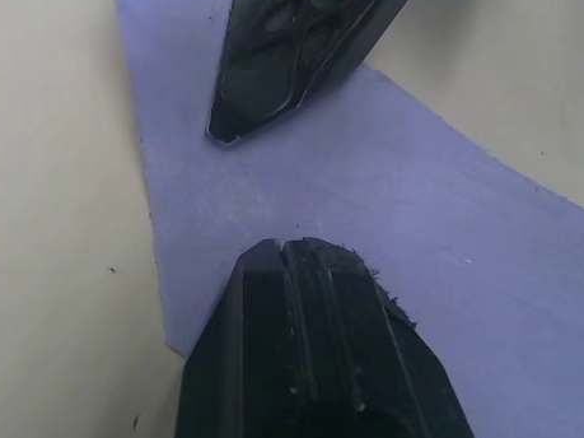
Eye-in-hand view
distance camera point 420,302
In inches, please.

about 3.8 inches

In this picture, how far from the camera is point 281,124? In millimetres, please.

about 106 millimetres

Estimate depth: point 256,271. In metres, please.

about 0.074 metres

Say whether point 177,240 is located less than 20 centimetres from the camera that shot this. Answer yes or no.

yes

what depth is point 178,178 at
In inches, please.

about 3.9 inches

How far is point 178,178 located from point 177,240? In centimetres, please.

about 1.3 centimetres

